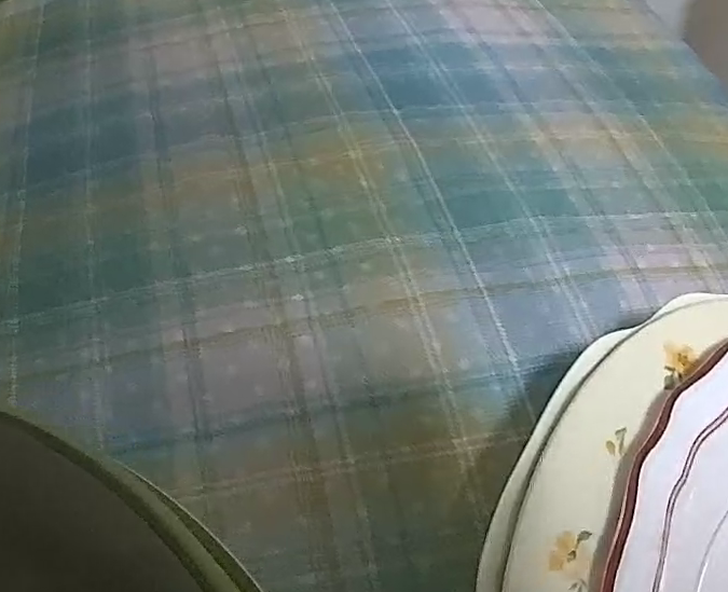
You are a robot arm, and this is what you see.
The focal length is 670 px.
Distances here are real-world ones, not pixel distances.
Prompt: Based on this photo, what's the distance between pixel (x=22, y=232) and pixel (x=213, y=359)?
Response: 106 millimeters

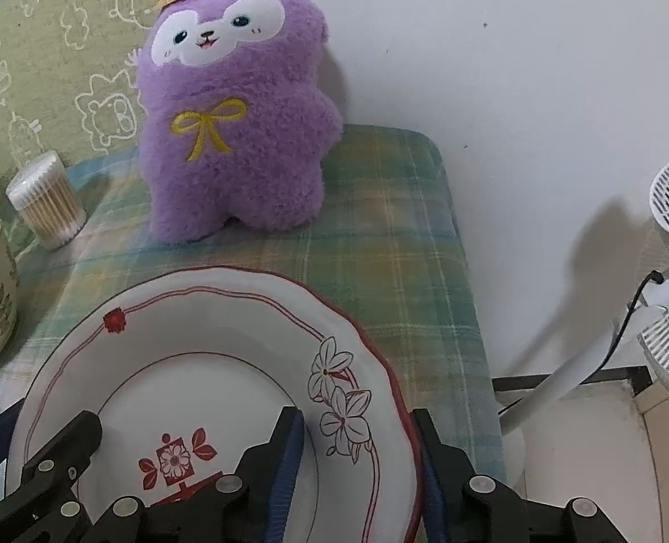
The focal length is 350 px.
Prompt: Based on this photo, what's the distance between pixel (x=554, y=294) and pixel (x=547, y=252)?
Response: 116 millimeters

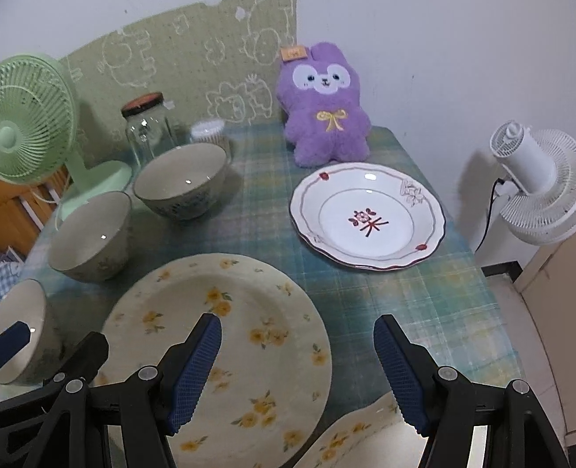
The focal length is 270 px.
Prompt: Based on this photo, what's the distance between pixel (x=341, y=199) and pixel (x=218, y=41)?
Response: 351 millimeters

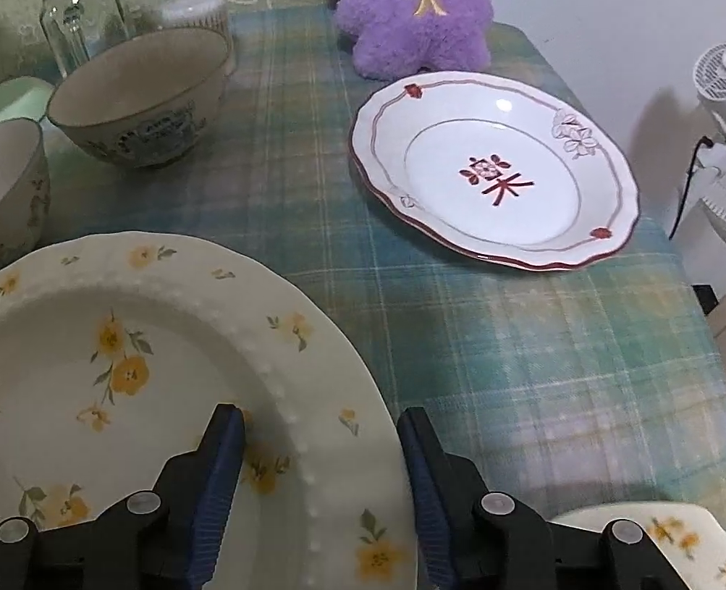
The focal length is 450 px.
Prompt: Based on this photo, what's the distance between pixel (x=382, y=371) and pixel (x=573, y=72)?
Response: 517 millimeters

